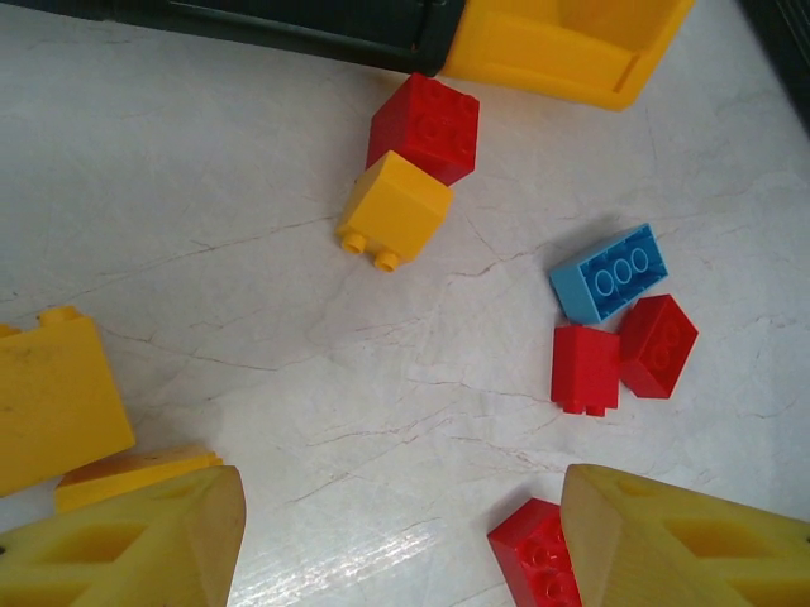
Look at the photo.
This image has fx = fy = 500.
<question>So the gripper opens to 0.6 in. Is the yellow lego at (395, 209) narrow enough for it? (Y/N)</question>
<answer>N</answer>
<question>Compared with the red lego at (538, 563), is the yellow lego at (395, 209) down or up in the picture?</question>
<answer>up</answer>
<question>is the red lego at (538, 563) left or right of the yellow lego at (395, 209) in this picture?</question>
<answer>right</answer>
